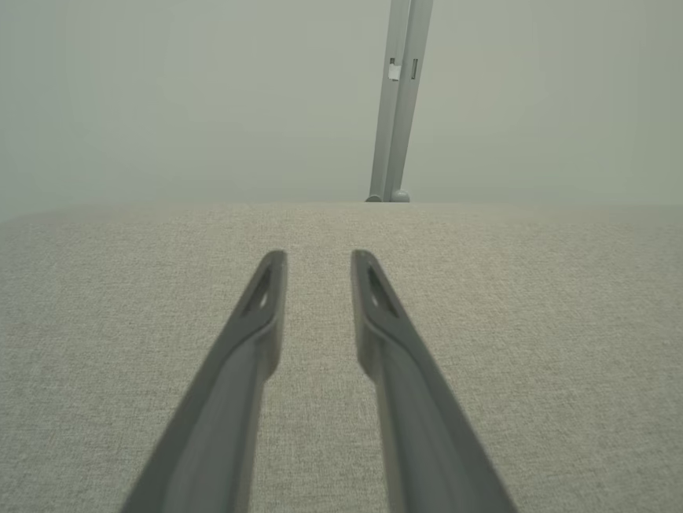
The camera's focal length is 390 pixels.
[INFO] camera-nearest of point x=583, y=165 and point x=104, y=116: Point x=104, y=116.
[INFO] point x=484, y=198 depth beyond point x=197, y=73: 235 mm.
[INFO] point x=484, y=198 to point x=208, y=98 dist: 606 mm.
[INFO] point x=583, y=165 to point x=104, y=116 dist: 968 mm.
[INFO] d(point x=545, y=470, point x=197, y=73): 694 mm.
